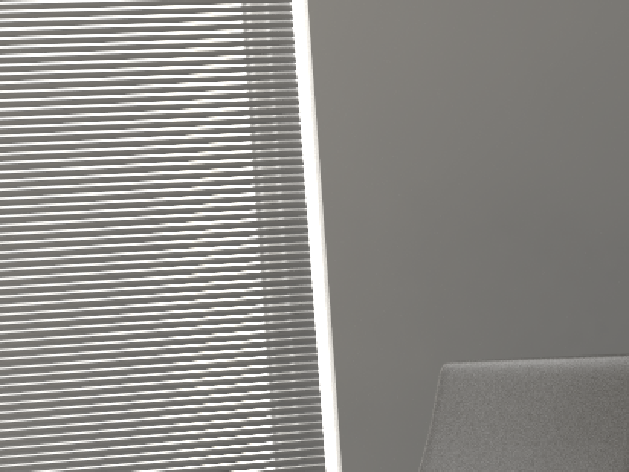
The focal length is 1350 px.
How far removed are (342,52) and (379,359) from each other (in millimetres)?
711

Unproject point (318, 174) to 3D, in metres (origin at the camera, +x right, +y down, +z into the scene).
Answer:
(0.01, -0.14, 3.15)

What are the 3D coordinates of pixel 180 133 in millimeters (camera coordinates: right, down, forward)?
(-308, -233, 3146)

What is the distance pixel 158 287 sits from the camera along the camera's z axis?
3.11 m

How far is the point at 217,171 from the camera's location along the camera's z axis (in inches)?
124

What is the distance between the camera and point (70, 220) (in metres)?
3.09

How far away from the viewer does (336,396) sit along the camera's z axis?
3.09 metres

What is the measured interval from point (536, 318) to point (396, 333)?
343 mm

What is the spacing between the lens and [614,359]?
5.09 ft

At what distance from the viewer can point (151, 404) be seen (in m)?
3.07

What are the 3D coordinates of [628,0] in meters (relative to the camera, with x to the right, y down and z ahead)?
(0.75, -0.56, 3.32)

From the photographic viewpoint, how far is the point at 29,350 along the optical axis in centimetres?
304

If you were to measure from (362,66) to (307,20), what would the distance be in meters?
0.16

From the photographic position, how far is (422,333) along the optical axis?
3142mm

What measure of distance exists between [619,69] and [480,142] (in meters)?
0.39

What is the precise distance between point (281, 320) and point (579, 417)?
1618 mm

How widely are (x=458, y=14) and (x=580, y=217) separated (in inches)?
21.9

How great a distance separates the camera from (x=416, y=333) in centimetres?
314
